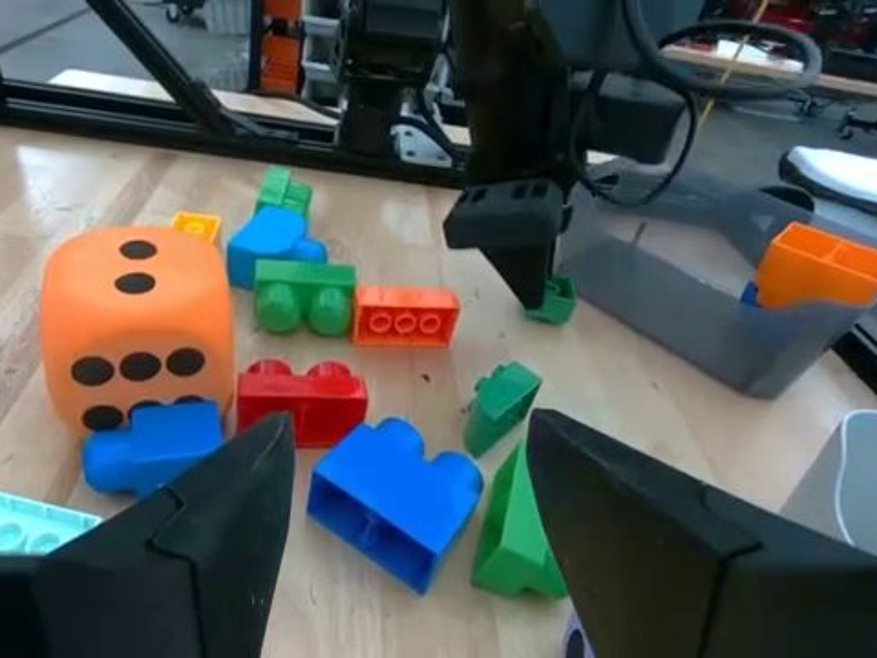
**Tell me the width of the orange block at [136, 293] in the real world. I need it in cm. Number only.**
7.8

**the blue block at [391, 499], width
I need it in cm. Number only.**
6.5

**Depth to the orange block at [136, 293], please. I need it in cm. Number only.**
25.0

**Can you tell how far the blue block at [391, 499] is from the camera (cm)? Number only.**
24.7

